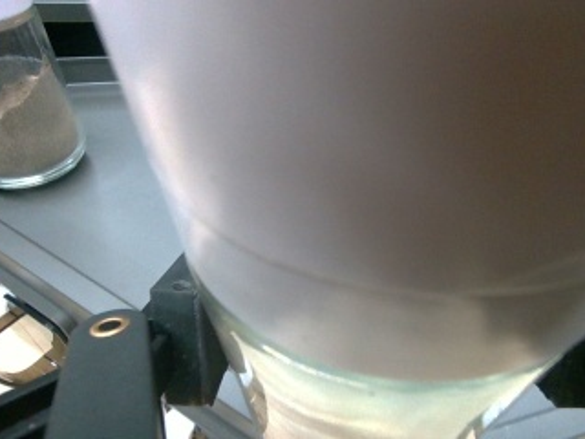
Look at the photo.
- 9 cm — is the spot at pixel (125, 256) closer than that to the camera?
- no
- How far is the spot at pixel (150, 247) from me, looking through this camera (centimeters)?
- ~21.2 cm
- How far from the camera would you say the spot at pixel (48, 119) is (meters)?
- ~0.230 m
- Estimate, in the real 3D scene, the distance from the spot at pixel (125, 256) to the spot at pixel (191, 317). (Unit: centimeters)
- ~14.8 cm
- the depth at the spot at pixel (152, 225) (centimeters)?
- ~22.5 cm
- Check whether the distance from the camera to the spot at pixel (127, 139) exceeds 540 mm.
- no
